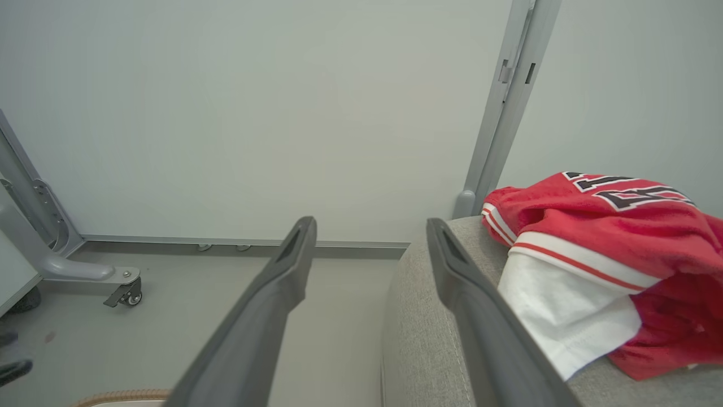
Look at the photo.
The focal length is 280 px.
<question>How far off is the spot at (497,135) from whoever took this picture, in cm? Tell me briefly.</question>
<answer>Its depth is about 56.0 cm.</answer>
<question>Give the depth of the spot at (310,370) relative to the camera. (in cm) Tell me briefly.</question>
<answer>It's about 50.9 cm away.</answer>
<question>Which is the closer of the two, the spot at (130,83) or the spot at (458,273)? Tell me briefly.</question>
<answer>The spot at (458,273) is the nearer one.</answer>
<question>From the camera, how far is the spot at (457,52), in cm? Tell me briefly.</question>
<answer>That's 47.8 cm.</answer>
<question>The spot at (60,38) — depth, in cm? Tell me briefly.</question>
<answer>44.1 cm.</answer>
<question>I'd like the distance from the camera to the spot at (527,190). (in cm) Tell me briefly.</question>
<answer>The depth is 24.8 cm.</answer>
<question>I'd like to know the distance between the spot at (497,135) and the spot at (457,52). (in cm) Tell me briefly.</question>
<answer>Looks like 18.5 cm.</answer>
